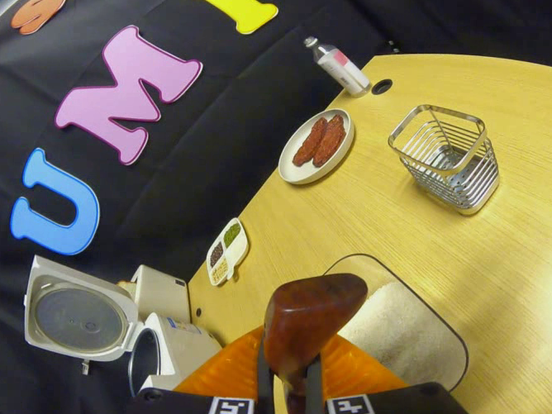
deeper object, the point at (159, 325) vs the point at (278, 39): The point at (278, 39)
depth reading for the point at (320, 24): 66.0cm
distance between the point at (160, 109) and the point at (459, 60): 73.4cm
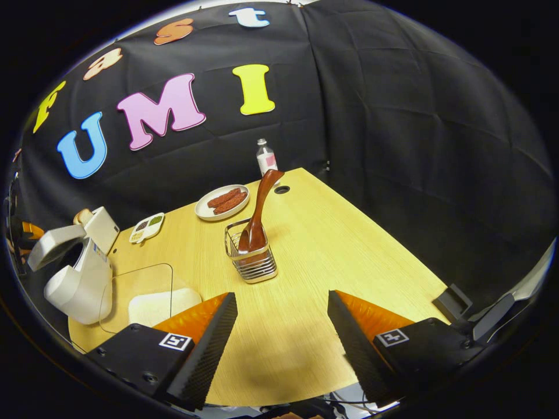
deeper object, the point at (192, 329) vs the point at (299, 228): The point at (299, 228)
depth reading for the point at (216, 171): 80.8cm
distance between the point at (437, 233) and the point at (343, 127): 72.0cm
